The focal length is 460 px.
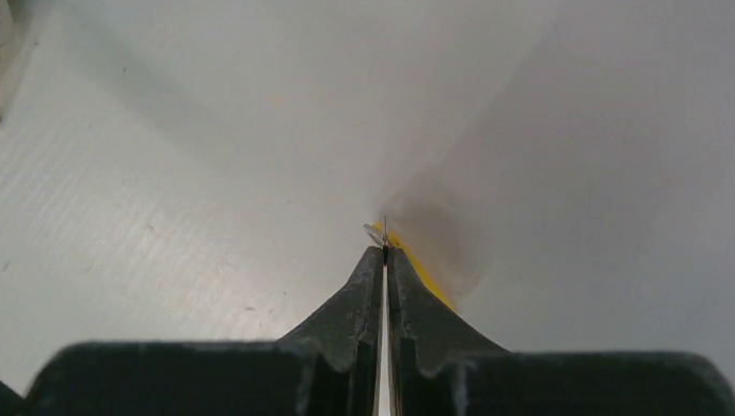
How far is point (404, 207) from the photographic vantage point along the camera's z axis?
0.181 m

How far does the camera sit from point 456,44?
0.579 feet

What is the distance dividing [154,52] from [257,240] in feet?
0.281

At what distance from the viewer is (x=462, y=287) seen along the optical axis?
7.10 inches

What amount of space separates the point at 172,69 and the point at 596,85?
0.168 m

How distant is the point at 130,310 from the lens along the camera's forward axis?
192 millimetres

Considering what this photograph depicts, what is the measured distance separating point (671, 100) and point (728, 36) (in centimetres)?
3.3

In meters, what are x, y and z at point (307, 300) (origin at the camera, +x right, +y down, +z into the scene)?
(-0.024, 0.037, 0.185)

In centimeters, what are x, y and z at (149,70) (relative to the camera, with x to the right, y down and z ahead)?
(-8.7, -5.5, 18.6)

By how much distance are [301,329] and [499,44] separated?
140mm

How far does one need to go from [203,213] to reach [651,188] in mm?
177

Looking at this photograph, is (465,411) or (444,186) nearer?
(465,411)

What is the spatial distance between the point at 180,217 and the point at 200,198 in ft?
0.036

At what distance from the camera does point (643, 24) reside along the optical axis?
170mm

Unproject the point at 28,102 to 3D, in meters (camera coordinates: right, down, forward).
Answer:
(-0.137, -0.043, 0.191)

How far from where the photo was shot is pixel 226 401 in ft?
0.105

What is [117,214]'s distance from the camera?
190mm

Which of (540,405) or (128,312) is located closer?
(540,405)

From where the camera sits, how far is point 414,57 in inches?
7.01

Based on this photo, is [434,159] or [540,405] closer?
[540,405]

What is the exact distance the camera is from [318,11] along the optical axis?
0.180 meters
